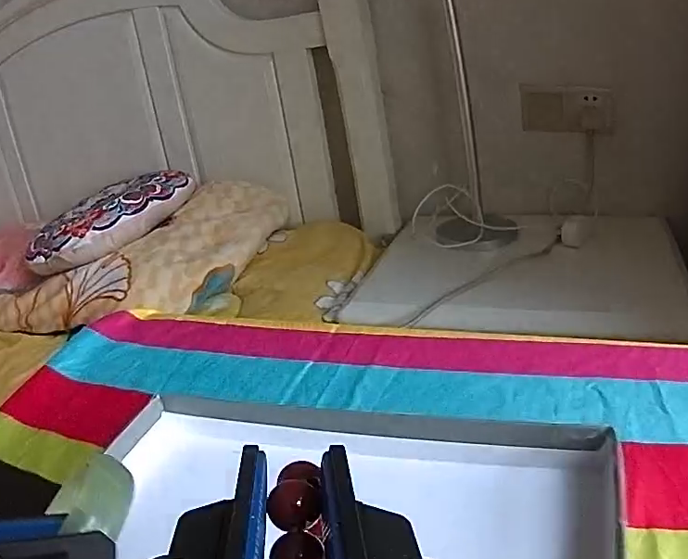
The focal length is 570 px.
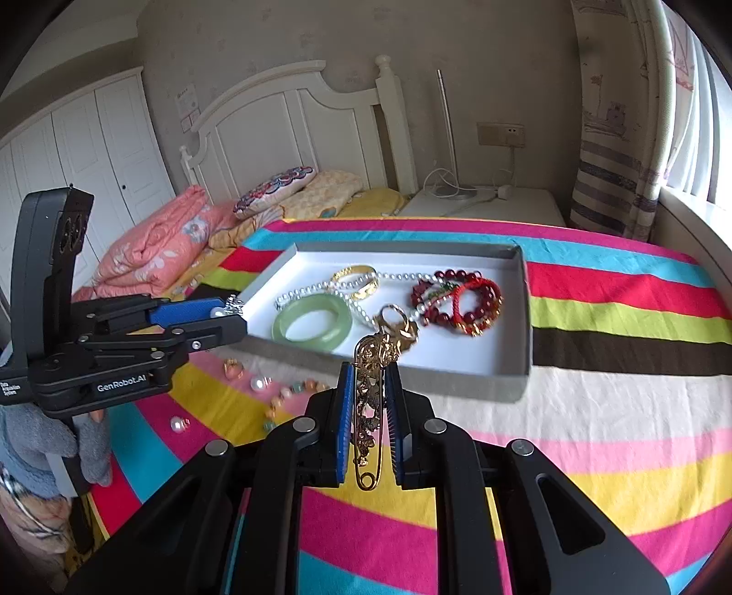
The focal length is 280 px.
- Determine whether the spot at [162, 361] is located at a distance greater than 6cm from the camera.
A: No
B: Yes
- B
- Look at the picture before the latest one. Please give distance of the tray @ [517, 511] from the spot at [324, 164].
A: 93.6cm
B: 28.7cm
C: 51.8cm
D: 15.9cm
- A
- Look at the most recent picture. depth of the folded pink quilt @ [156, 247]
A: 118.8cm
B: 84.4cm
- B
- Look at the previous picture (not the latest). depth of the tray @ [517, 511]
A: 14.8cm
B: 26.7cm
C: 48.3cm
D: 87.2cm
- B
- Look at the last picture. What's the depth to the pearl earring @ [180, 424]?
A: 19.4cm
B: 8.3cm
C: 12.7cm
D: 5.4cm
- A
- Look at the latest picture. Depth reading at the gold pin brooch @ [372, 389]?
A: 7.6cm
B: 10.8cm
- B
